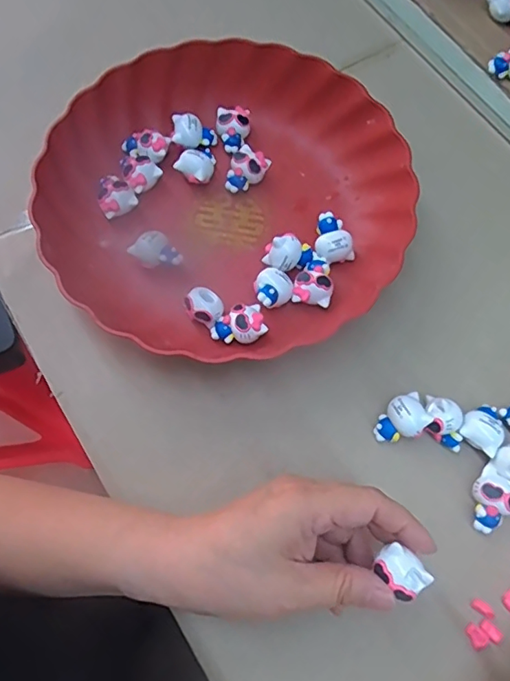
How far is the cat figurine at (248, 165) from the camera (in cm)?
38.4
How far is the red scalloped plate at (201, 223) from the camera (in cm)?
36.2
